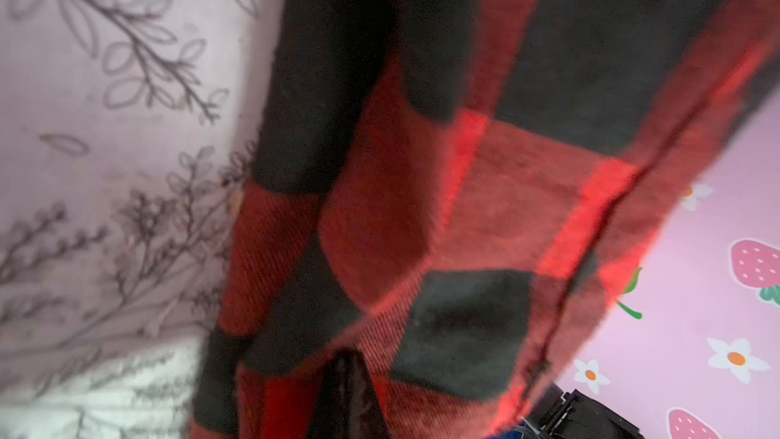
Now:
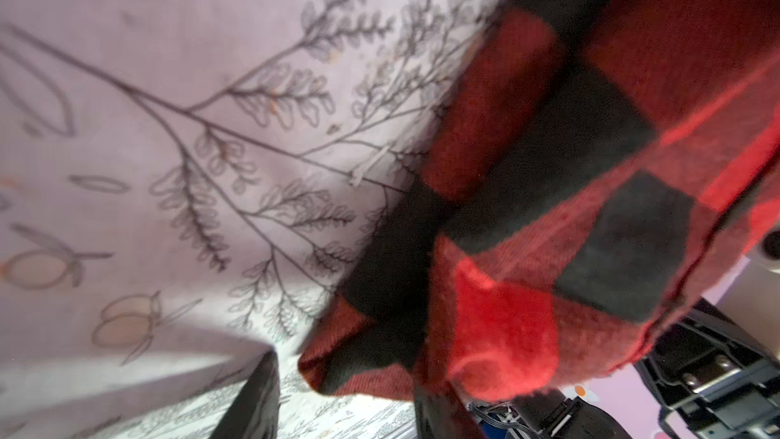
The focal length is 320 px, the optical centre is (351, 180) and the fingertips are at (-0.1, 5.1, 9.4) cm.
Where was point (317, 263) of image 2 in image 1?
[150, 397]
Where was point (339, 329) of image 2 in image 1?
out of view
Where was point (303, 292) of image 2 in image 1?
[147, 419]
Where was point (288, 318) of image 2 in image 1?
out of view
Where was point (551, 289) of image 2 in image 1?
[389, 373]
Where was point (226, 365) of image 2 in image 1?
out of view
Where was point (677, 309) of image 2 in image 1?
[544, 375]
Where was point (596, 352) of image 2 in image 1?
[439, 435]
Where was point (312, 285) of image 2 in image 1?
[156, 411]
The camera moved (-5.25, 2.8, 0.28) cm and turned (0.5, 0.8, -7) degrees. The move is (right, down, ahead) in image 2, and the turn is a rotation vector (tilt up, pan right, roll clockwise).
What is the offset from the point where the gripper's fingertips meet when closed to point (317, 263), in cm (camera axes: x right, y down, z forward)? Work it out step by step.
Same point in image 1: (150, 397)
Lens distortion: small
Corrected for the turn = (150, 397) rotated by (-0.5, -0.8, 7) degrees = (117, 376)
Parallax in x = 117 - 317 = -200 px
Pixels from centre = 117 - 351 = -234 px
Depth = (focal length * move right - pixels from centre * move ahead) / parallax = (320 * (-5.25) - (-234) * 0.28) / (-200) = (-1680 - (-65.52)) / (-200) = -1614.48 / (-200) = 8.1 cm
Right of the camera ≈ -0.8 cm
Down from the camera ≈ 1.9 cm
Offset = (right, down, depth) - fingertips = (-0.8, 1.9, 8.1) - (-0.1, 5.1, 9.4) = (-0.7, -3.2, -1.3) cm
Is that point where the fingertips would close? no
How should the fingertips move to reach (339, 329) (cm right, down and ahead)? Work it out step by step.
Same point in image 1: out of view, so can't triangulate
Depth by eye ≈ 9.2 cm
Right of the camera ≈ -0.3 cm
Down from the camera ≈ 4.0 cm
Offset = (right, down, depth) - fingertips = (-0.3, 4.0, 9.2) - (-0.1, 5.1, 9.4) = (-0.2, -1.1, -0.2) cm
Is that point where the fingertips would close? maybe
